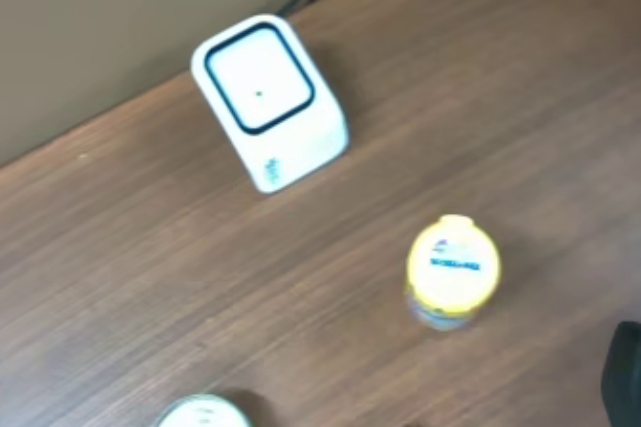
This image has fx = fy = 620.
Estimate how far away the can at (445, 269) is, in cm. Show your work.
Physical size ≈ 5.9 cm
Edges: (413, 241), (484, 303)
Size in the image = sqrt((484 - 413)^2 + (303 - 241)^2) = 94 px
Depth = focal length * physical size / size in the image = 620 * 5.9 / 94 = 38.9 cm
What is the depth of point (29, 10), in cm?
49.4
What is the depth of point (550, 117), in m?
0.542
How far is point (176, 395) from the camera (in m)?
0.477
